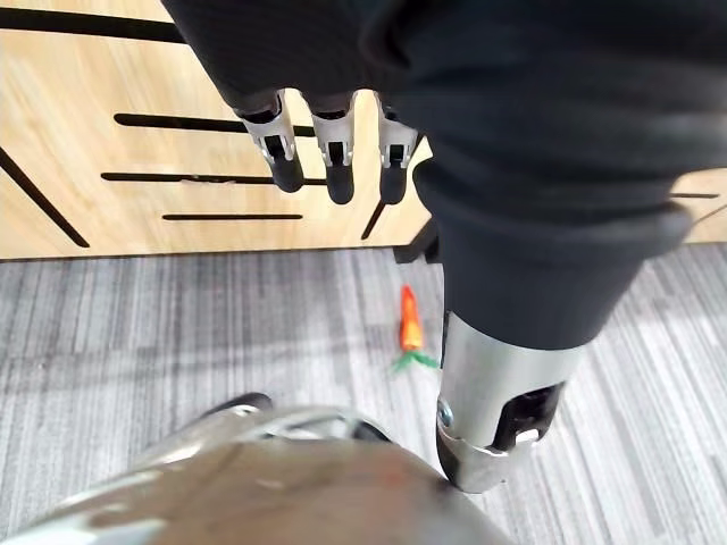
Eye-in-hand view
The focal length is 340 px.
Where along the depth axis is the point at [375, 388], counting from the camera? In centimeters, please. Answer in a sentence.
From where the picture was taken, the point at [375, 388] is about 66.0 centimeters away.
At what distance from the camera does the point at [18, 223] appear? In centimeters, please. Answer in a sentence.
The distance from the camera to the point at [18, 223] is 46.0 centimeters.
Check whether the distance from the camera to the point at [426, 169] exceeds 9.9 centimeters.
No
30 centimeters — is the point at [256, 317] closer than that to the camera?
No
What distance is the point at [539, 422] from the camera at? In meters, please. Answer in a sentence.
In this image, the depth of the point at [539, 422] is roughly 0.107 meters.
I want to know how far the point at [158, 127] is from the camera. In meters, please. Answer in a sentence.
The depth of the point at [158, 127] is 0.346 meters.
